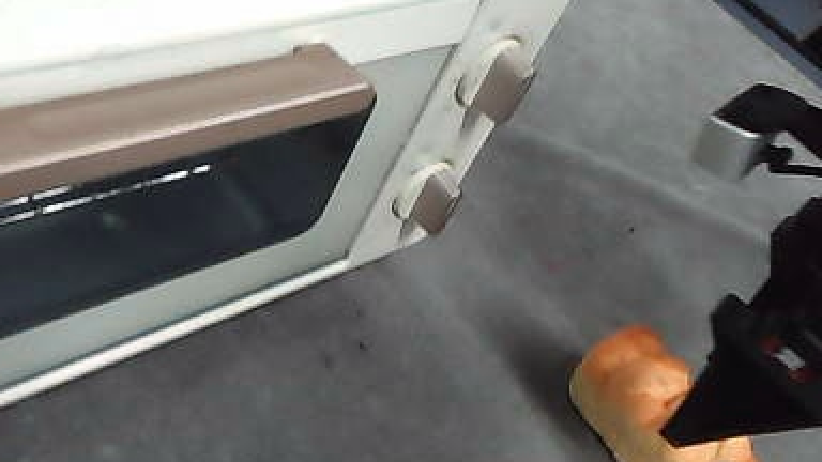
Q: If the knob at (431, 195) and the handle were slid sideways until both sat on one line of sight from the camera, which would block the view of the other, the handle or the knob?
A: The handle.
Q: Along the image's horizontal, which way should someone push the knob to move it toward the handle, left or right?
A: Left.
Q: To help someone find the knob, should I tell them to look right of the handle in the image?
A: Yes.
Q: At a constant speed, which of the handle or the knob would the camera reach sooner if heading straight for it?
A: The handle.
